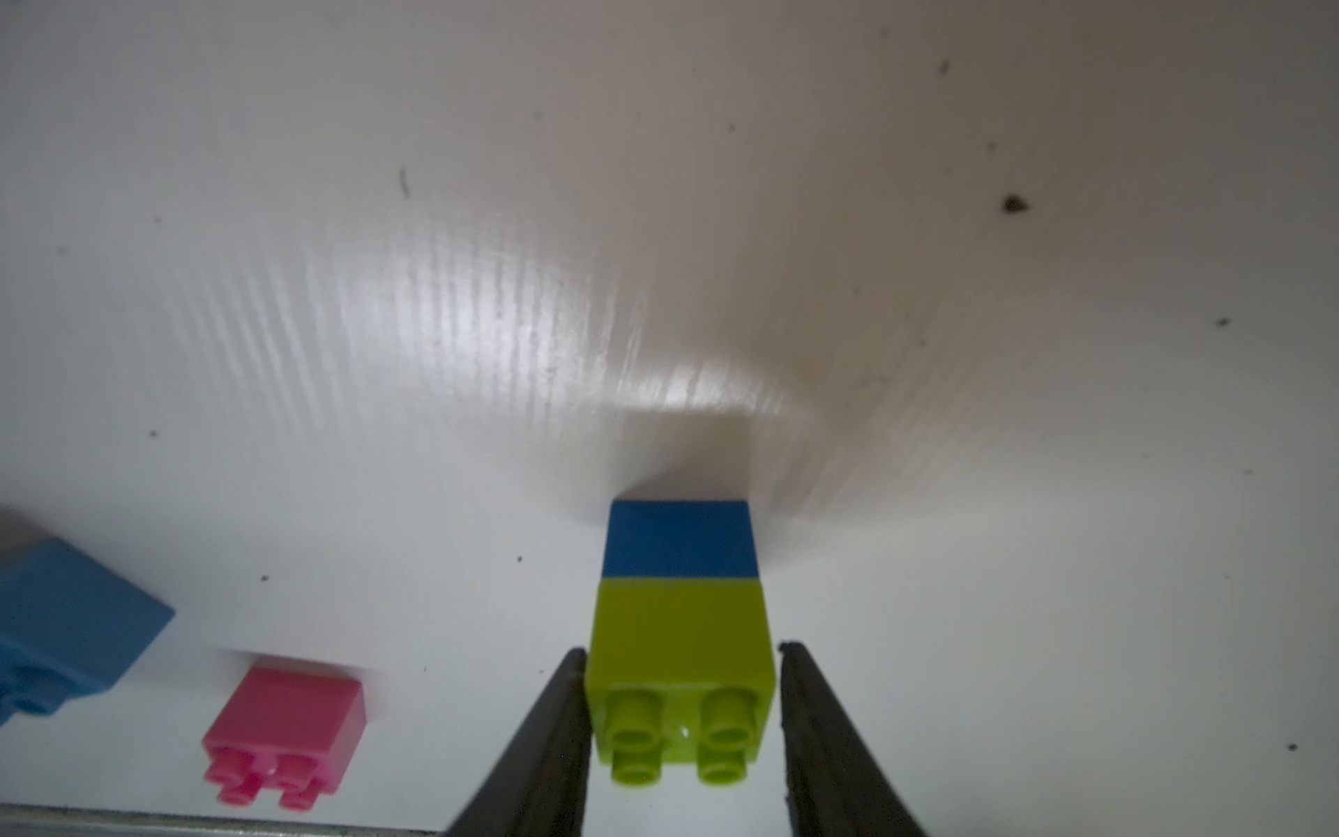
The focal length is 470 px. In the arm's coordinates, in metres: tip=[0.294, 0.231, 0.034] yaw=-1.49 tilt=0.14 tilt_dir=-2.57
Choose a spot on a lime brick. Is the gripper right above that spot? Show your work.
Lime brick: at (680, 646)
Going straight down, the gripper lands at: (679, 679)
Offset right in the picture ≈ -0.001 m
Offset up in the picture ≈ 0.017 m
Picture right, in the arm's axes = (cos(yaw), sin(yaw)) = (cos(-1.49), sin(-1.49)) = (0.081, -0.997)
Picture up, in the arm's axes = (-sin(yaw), cos(yaw)) = (0.997, 0.081)
Move = offset right × picture right + offset up × picture up = -0.001 × (0.081, -0.997) + 0.017 × (0.997, 0.081) = (0.017, 0.002) m
Goal = tip + move = (0.294, 0.231) + (0.017, 0.002) = (0.311, 0.233) m
Length of the move = √(0.017² + 0.002²) = 0.017 m
Lined up (within 0.02 m)? 0.017 < 0.02, so yes
